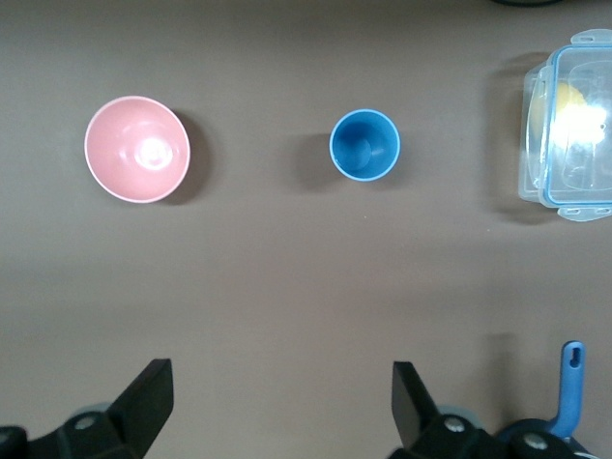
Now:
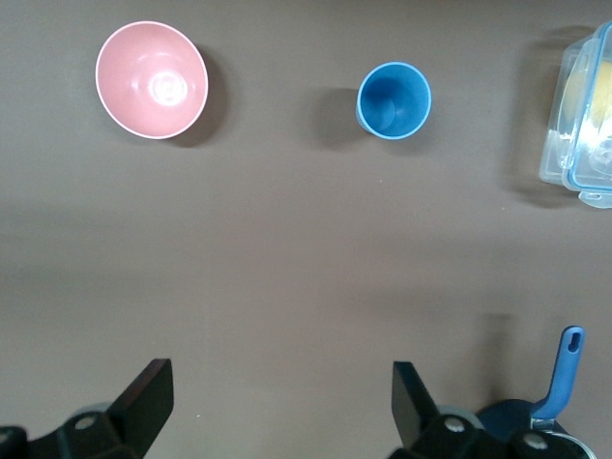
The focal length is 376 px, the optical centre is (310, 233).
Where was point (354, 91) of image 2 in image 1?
[329, 135]
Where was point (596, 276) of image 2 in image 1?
[591, 286]
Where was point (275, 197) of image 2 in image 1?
[265, 243]
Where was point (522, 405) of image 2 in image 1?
[537, 423]
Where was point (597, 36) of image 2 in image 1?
[550, 63]
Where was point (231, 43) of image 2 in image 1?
[209, 105]
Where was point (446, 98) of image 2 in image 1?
[418, 131]
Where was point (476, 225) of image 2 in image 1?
[464, 249]
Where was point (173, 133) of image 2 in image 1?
[162, 195]
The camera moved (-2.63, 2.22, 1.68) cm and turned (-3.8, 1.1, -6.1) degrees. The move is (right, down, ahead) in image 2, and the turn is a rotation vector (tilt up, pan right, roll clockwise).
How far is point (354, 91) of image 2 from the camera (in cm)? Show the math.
In image 1: (329, 135)
Lens distortion: small
With the camera's turn undone = (329, 135) rotated by (3.8, -1.1, 6.1) degrees = (334, 110)
Disparity in x = 334 - 354 = -20 px
Pixels from centre = 334 - 310 = 24 px
Depth = (focal length × move right - pixels from centre × move ahead) / disparity = (376 × (-2.63) - 24 × 1.68) / (-20) = (-988.88 - 40.32) / (-20) = -1029.2 / (-20) = 51.5 cm
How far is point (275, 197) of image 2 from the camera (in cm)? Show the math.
In image 1: (265, 243)
Lens distortion: small
With the camera's turn undone = (265, 243) rotated by (3.8, -1.1, 6.1) degrees = (258, 213)
Disparity in x = 258 - 275 = -17 px
Pixels from centre = 258 - 310 = -52 px
Depth = (focal length × move right - pixels from centre × move ahead) / disparity = (376 × (-2.63) - (-52) × 1.68) / (-17) = (-988.88 - (-87.36)) / (-17) = -901.52 / (-17) = 53.0 cm
